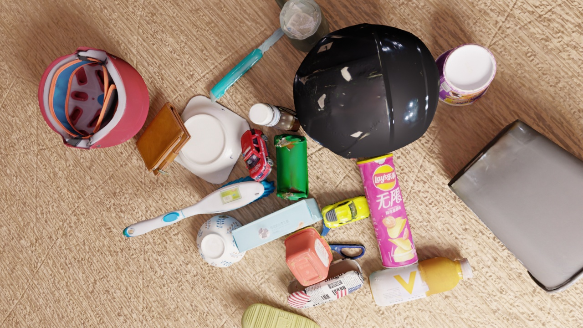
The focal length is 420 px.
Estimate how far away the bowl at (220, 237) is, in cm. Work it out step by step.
Endpoints: (220, 214), (220, 267)
Actual size ≈ 11.3 cm
Size in pixels = 267 - 214 = 53 px
Depth = focal length · actual size / size in pixels = 420 · 11.3 / 53 = 89.5 cm
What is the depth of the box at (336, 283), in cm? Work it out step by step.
Endpoints: (287, 302), (361, 269)
Actual size ≈ 16.2 cm
Size in pixels = √((361 - 287)² + (302 - 269)²) = 81 px
Depth = focal length · actual size / size in pixels = 420 · 16.2 / 81 = 84.0 cm
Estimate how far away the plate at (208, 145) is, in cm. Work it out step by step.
Endpoints: (227, 108), (192, 173)
Actual size ≈ 15.9 cm
Size in pixels = √((227 - 192)² + (173 - 108)²) = 74 px
Depth = focal length · actual size / size in pixels = 420 · 15.9 / 74 = 90.2 cm
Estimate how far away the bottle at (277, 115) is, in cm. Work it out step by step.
Endpoints: (249, 111), (299, 122)
Actual size ≈ 9.6 cm
Size in pixels = √((299 - 249)² + (122 - 111)²) = 51 px
Depth = focal length · actual size / size in pixels = 420 · 9.6 / 51 = 79.1 cm
